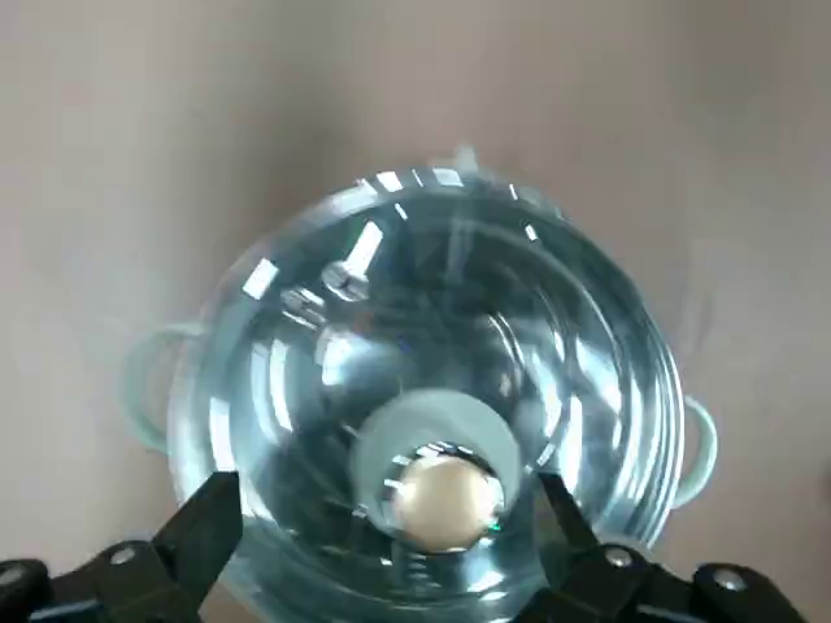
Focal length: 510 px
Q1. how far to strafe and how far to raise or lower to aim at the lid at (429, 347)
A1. right: 1 cm / up: 2 cm

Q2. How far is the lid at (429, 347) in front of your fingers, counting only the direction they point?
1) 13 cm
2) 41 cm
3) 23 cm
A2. 1)

